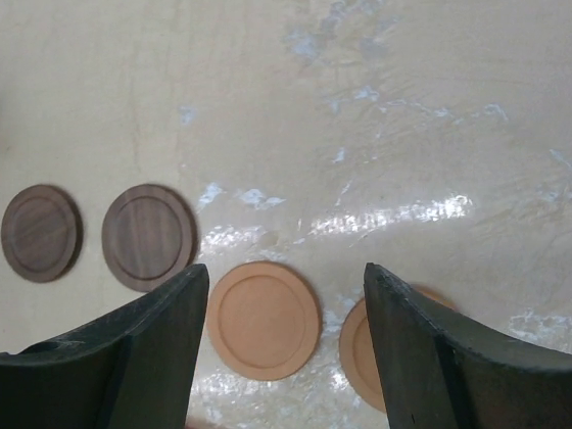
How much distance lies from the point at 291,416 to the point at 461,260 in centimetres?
16.9

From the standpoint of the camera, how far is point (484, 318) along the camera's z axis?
0.26m

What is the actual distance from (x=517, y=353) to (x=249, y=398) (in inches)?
10.93

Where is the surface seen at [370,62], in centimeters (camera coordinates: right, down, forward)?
(6.2, -11.1, 29.5)

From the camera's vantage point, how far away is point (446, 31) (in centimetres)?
28.2

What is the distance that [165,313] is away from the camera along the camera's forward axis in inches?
3.90

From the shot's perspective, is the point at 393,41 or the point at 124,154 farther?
the point at 124,154

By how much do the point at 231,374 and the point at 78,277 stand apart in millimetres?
165

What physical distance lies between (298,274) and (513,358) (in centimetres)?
24.2

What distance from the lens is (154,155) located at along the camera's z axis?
342mm

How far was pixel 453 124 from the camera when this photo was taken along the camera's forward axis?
0.28 meters

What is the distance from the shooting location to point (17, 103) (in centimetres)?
38.7

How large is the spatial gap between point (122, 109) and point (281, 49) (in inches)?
5.89

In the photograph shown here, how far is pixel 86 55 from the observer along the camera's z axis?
368mm

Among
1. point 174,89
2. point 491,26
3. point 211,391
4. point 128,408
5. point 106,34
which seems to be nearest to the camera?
point 128,408

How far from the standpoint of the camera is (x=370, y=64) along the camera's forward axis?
29.5 cm

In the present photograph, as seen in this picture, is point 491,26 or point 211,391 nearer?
point 491,26

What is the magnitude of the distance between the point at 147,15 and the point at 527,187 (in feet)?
1.09

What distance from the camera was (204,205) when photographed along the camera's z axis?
1.070ft

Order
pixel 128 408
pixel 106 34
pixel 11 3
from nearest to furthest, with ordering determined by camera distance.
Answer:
pixel 128 408
pixel 106 34
pixel 11 3

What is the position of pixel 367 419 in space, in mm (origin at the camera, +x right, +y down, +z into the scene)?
(58, 147, 282)

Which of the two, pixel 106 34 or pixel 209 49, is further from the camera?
pixel 106 34

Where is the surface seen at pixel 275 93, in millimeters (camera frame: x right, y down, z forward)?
(-8, -94, 314)
